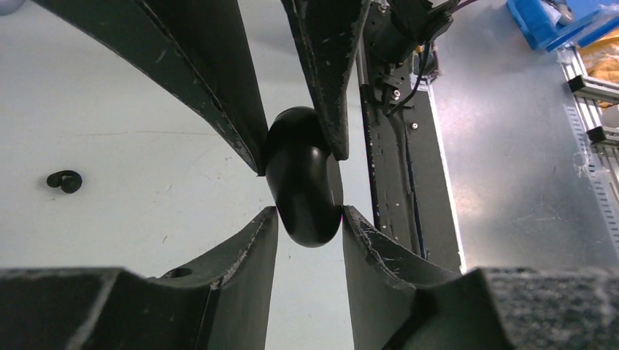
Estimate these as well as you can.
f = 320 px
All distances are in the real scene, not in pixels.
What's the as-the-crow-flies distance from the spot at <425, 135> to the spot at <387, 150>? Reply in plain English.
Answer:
They're about 75 mm apart.
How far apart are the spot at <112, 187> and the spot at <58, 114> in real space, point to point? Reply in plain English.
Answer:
approx 96 mm
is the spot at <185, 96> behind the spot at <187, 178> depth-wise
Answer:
no
